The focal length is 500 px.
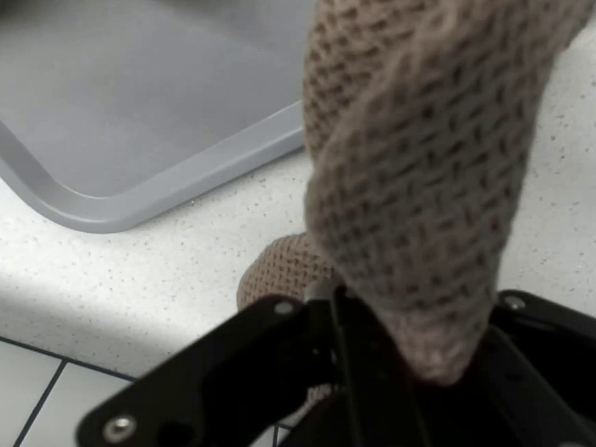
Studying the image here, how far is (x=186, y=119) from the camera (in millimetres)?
302

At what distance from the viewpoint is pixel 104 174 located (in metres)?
0.33

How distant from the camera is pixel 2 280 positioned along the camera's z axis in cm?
39.3

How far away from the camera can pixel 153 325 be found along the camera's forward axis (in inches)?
16.02

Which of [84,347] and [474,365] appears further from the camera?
[84,347]

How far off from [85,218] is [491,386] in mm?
304

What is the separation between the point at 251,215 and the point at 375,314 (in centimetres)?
23.8

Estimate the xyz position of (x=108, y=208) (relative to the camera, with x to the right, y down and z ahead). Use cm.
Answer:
(-12.9, -1.0, 33.5)

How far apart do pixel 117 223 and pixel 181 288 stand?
0.08 meters

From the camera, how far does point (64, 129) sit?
0.31 meters

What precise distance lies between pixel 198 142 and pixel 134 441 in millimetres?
249

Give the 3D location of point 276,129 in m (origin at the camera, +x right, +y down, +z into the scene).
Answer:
(-0.013, -0.055, 0.294)

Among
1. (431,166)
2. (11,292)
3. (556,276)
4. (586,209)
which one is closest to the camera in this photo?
(431,166)

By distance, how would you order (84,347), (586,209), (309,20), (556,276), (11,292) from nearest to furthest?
(309,20)
(586,209)
(556,276)
(11,292)
(84,347)

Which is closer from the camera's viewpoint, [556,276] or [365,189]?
[365,189]

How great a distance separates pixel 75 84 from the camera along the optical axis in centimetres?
29.4

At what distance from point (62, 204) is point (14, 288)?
0.383ft

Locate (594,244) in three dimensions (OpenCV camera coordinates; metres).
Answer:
(0.191, 0.013, 0.333)

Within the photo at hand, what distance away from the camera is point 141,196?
12.84 inches

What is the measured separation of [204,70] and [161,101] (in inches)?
1.34

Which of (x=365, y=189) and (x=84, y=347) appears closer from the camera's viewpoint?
(x=365, y=189)

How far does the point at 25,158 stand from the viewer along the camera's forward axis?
320 mm

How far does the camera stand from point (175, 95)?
11.59 inches
